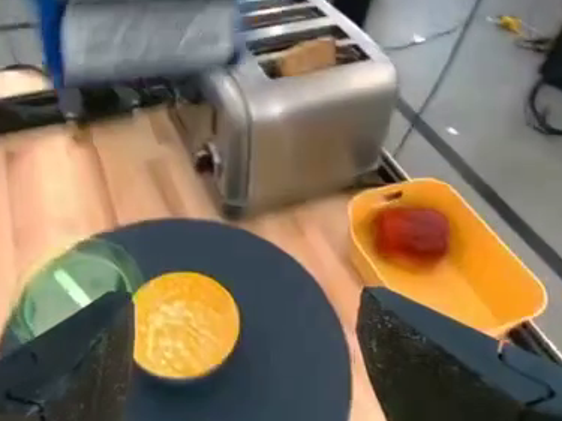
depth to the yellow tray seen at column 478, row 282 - 61.0 cm
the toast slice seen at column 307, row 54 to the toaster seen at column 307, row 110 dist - 7.3 cm
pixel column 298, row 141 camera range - 60.7 cm
